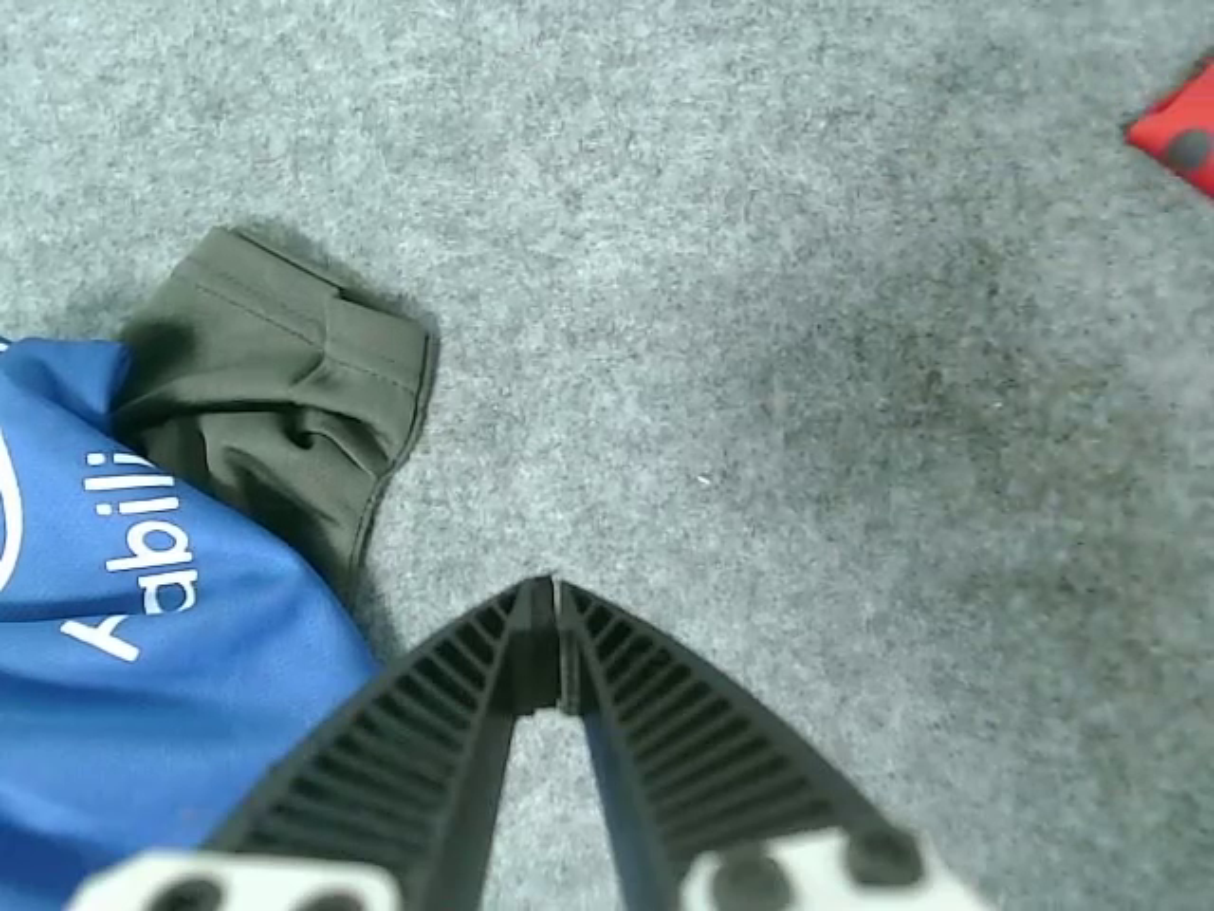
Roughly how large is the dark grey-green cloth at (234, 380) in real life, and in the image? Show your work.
Actual size: about 8.5 cm
Opposite edges: (129, 323), (394, 468)
Apparent size = sqrt((394 - 129)^2 + (468 - 323)^2) = 302 px
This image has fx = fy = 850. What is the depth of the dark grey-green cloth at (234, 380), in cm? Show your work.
Depth = focal length * actual size / apparent size = 850 * 8.5 / 302 = 23.9 cm
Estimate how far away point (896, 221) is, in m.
0.219
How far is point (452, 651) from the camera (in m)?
0.111
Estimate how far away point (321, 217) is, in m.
0.242
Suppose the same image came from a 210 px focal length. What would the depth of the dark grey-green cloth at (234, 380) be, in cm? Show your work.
Depth = focal length * actual size / apparent size = 210 * 8.5 / 302 = 5.9 cm
